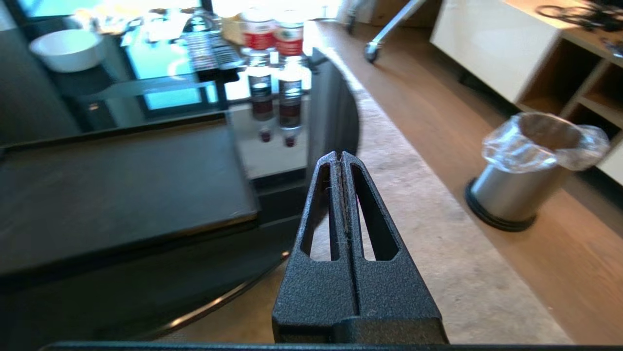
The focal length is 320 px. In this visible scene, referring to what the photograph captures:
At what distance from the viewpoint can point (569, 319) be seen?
2.657 feet

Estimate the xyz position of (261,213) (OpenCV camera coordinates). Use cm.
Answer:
(-6.6, 4.1, 41.6)

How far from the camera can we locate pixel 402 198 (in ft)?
3.463

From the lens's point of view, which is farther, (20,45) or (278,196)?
(20,45)

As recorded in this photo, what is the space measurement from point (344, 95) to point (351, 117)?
3.44 inches

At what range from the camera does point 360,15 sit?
6.868 ft

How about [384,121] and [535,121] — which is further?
[384,121]

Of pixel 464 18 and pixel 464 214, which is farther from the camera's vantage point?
pixel 464 18

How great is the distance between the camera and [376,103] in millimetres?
1425

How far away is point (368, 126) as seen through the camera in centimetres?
130.4

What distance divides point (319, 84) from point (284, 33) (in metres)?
0.140

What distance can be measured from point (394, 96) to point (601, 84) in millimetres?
733

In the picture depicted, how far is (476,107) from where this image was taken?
1.452 m

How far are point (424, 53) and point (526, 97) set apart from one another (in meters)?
0.714

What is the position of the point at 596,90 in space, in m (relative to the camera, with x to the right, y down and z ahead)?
(0.947, -0.306, 1.044)

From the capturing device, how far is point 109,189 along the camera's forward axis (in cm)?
41.7

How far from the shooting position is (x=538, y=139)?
36.97 inches

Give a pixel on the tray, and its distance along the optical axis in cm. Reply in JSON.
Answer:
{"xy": [112, 195], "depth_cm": 41.1}
